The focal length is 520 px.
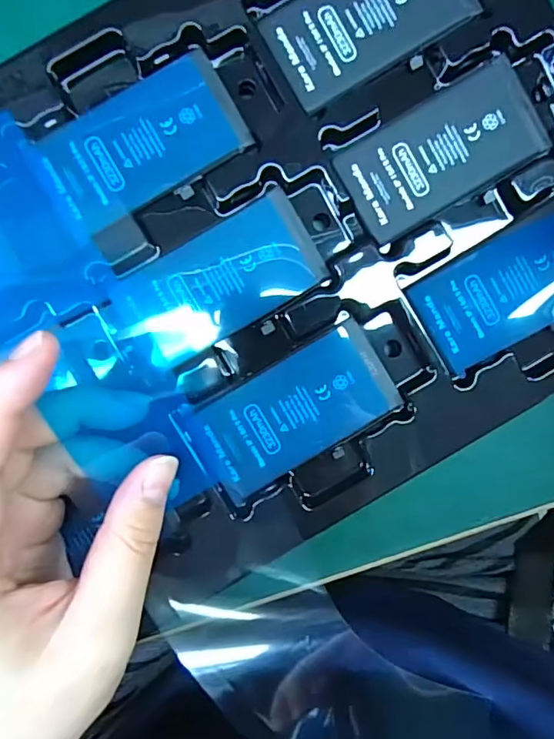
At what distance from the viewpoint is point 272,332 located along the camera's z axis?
0.729 feet

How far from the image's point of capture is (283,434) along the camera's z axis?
0.224 metres

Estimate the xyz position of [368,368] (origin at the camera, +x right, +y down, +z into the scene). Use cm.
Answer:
(3.9, 0.0, 22.4)

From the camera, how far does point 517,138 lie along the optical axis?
22.0 cm

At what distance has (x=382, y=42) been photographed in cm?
21.6

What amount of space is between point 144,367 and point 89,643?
103 mm

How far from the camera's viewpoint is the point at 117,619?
0.537 feet

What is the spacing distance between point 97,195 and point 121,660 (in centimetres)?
17.3

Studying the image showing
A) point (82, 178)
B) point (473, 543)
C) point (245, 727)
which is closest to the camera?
point (245, 727)

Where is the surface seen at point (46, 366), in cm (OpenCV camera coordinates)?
(-6.4, -0.1, 14.6)

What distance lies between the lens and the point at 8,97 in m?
0.203

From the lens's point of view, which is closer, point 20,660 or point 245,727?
point 20,660

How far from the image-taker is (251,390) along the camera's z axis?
8.76 inches

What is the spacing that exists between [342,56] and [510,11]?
70mm

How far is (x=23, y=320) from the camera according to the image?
0.208 meters

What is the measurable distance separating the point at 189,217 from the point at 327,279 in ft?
0.209

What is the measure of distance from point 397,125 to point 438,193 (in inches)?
1.32

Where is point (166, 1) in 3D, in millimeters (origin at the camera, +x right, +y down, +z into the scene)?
(-44, -146, 207)

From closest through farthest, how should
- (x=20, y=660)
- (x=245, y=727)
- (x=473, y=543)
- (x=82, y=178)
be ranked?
1. (x=20, y=660)
2. (x=245, y=727)
3. (x=82, y=178)
4. (x=473, y=543)

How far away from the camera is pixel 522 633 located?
319 mm

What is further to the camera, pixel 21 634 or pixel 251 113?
pixel 251 113

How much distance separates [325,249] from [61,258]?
0.360 feet

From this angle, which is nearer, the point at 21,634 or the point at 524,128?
the point at 21,634
